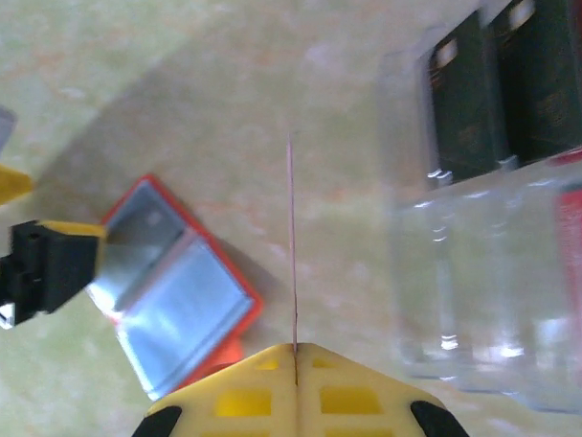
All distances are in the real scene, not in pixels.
How far is point column 356, row 92 away from point column 95, row 227?
Answer: around 213 mm
Along the viewing direction, how far away is point column 356, row 92?
Answer: around 270 mm
What distance separates point column 148, row 342 from point column 476, row 266?
Answer: around 231 mm
Check whether the distance from the camera to point column 549, row 322 exceeds 400 mm. (Y/N)
Answer: N
Depth to point column 476, row 266, please.
Answer: around 239 mm
